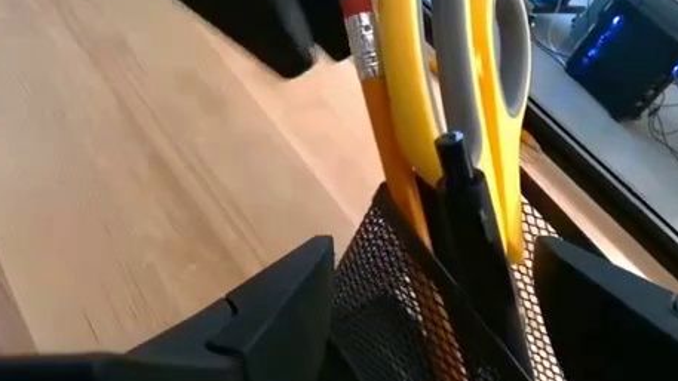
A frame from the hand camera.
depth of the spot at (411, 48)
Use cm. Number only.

10.2

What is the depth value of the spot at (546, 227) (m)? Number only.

0.143

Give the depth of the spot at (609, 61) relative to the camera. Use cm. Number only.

246.1

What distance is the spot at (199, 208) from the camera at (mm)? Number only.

223

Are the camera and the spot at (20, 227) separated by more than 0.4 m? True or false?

False

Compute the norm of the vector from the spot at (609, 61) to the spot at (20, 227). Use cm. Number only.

286.8

